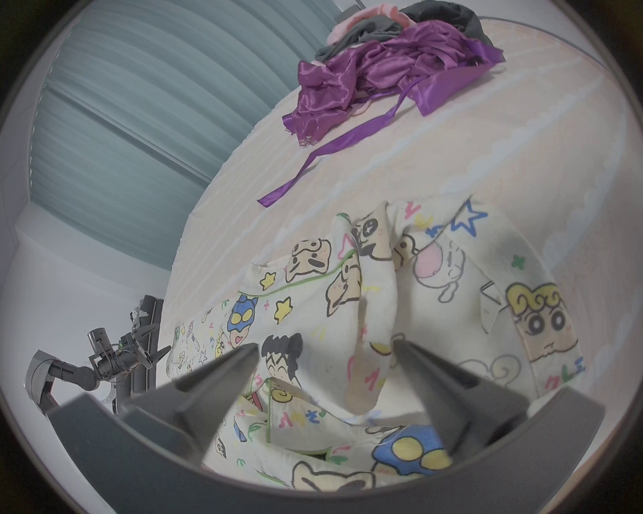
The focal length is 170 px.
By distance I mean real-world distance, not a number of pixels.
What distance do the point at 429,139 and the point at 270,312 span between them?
222 mm

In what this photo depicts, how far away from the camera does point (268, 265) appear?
198mm

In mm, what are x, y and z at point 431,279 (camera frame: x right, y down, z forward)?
(67, 13, 94)

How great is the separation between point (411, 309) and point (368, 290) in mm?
33

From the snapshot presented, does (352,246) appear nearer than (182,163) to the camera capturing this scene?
Yes

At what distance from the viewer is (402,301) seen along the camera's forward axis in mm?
101

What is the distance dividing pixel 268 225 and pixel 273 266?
76mm

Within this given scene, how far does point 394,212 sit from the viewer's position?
101mm

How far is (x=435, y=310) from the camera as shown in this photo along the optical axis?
8.7 centimetres

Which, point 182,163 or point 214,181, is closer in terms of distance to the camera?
point 214,181

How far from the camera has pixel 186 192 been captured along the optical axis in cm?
133.0

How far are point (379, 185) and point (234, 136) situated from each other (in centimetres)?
153.2

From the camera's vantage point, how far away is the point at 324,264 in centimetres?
13.1

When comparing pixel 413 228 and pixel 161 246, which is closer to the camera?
pixel 413 228

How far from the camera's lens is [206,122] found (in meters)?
0.968

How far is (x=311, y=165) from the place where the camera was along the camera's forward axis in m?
0.229

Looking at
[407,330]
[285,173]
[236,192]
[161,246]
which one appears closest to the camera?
[407,330]

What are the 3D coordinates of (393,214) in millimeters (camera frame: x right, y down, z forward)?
(45, -27, 101)

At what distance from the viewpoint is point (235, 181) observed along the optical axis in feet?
1.686

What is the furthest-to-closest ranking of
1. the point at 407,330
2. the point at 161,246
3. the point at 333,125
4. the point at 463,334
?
the point at 161,246 → the point at 333,125 → the point at 407,330 → the point at 463,334

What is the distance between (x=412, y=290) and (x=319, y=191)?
147 mm

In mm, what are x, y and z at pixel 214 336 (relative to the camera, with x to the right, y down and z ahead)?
(-158, 116, 219)

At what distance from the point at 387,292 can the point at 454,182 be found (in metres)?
0.099
